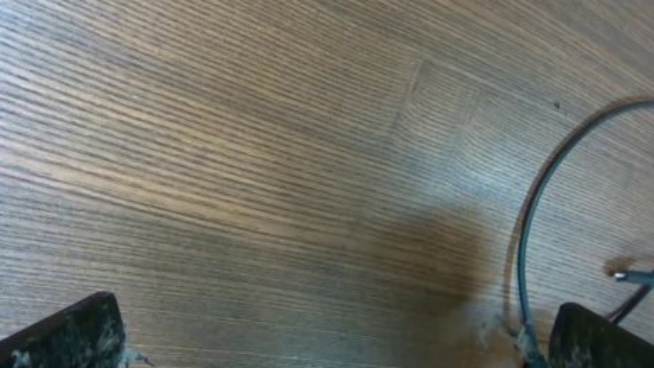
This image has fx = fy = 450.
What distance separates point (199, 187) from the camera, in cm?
17.9 cm
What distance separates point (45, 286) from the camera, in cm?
16.8 cm
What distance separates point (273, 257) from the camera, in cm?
19.7 cm
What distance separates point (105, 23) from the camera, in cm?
15.4 cm
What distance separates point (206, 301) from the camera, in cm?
19.1 cm
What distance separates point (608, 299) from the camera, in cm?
29.1 cm
